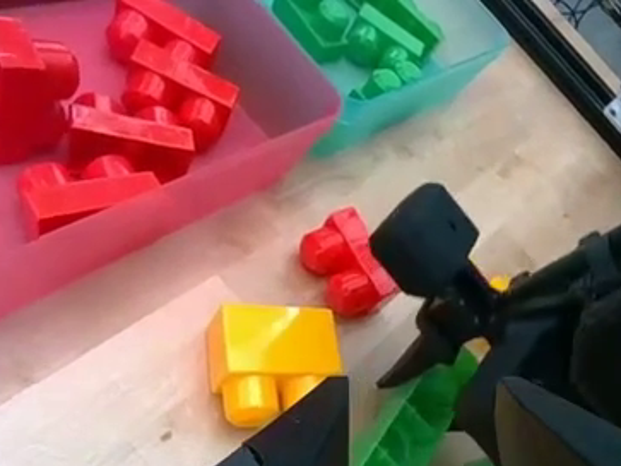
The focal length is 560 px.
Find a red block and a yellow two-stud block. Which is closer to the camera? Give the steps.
Red block: pixel (336, 254), depth ≈ 34.9 cm
Yellow two-stud block: pixel (274, 353), depth ≈ 28.9 cm
Compare the depths: 28.9 < 34.9
Answer: yellow two-stud block
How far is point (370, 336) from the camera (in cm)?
36.2
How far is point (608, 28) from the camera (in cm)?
313.6
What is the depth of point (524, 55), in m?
0.668
